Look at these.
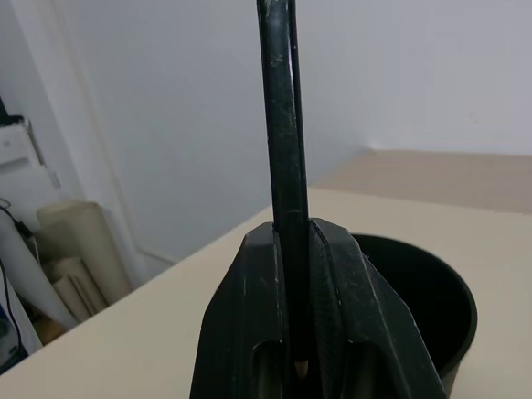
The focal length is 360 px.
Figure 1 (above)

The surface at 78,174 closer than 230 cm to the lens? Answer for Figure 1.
yes
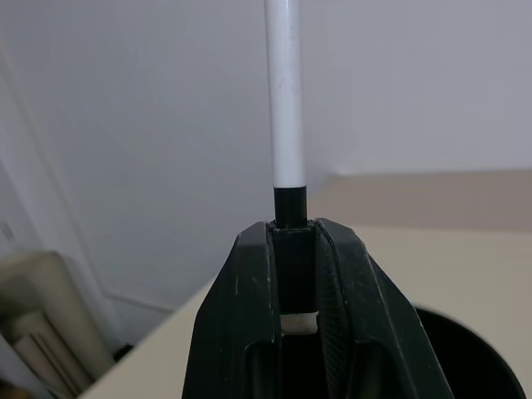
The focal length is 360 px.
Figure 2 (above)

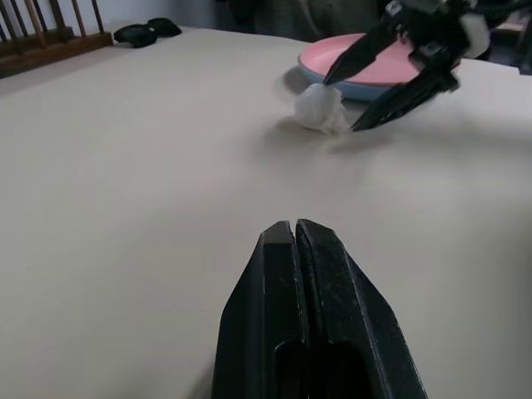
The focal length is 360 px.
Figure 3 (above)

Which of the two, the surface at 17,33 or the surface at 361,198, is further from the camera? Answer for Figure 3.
the surface at 17,33
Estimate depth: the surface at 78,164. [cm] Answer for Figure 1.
about 113.4 cm
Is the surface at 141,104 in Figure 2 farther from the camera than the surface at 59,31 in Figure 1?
no
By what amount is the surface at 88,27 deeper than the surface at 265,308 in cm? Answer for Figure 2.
about 70.7 cm
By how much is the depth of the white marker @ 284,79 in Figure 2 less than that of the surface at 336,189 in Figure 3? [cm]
17.5 cm
